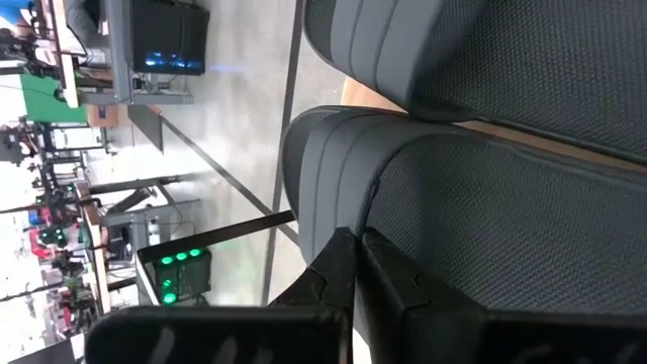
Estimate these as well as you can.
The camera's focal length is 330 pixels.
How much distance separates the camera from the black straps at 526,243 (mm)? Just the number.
105
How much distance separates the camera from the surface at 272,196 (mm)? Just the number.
2087
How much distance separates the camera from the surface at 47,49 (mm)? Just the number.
2281
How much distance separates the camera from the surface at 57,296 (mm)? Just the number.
3011
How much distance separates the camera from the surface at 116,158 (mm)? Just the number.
5203
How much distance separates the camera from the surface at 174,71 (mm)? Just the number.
2424
